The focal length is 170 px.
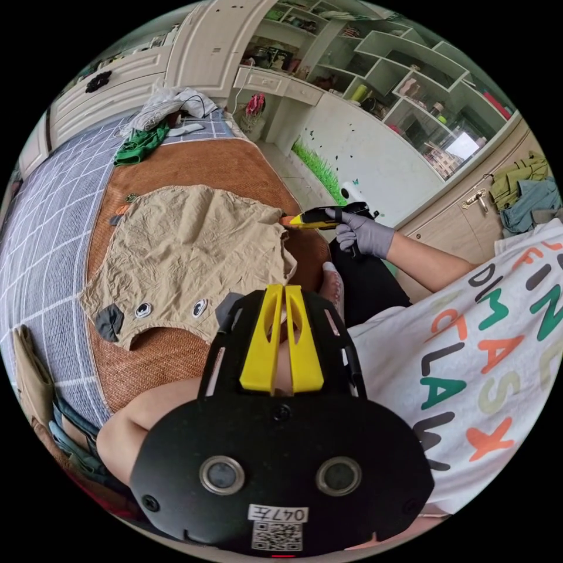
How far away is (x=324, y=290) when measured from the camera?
1.566ft

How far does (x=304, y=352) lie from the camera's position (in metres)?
0.074

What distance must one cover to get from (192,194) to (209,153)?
0.394 m

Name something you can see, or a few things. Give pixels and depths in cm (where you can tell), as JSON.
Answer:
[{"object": "wrinkled khaki dinosaur shirt", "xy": [187, 258], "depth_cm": 41.5}, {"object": "checked grey bedsheet", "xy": [41, 205]}, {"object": "green garment", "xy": [138, 143]}]

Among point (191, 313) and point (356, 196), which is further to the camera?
point (356, 196)

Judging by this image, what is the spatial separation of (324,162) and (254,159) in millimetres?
1416

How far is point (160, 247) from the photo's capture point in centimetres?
40.0

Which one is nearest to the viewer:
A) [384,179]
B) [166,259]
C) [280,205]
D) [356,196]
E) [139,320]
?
[139,320]

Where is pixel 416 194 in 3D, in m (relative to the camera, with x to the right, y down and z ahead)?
(1.164, -0.790, 1.020)

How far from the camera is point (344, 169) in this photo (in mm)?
1487

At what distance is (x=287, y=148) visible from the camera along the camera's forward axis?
6.579 feet

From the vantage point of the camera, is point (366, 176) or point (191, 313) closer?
point (191, 313)

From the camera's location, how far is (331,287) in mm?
465

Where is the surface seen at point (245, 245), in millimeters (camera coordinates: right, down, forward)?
(-111, -120, 476)

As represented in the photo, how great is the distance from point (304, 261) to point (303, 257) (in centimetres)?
1.7

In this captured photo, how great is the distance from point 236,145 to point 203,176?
379 millimetres

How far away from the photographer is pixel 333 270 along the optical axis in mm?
493

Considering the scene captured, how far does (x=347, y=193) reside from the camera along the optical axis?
157.2 cm
